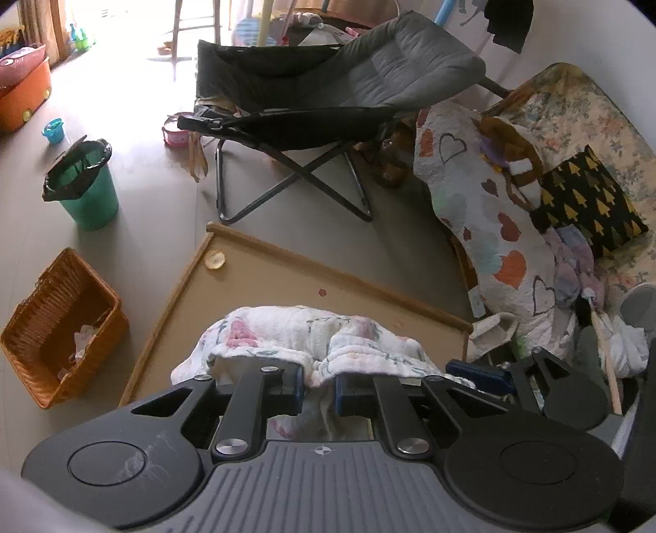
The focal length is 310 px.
Is it the black liner seen at (82,185) or the white floral muslin cloth seen at (312,332) that's farther from the camera?
=> The black liner.
Which is nearer in depth, the tan wooden-rimmed board seen at (263,279) or the spot at pixel (271,316)?
=> The spot at pixel (271,316).
I wonder if the spot at pixel (154,360) is further away from the camera than the spot at pixel (359,218). Reply YES or NO.
=> NO.
Camera distance of the spot at pixel (185,304)?
=> Approximately 44.2 cm.
Estimate how far from the lens the spot at pixel (328,170) is.
=> Approximately 126.9 cm.
the spot at pixel (408,238) vs the spot at pixel (269,380), which is further away
=> The spot at pixel (408,238).
Measure the black liner seen at (82,185) to the white floral muslin cloth seen at (312,332), straight line.
=> Approximately 100.2 cm.
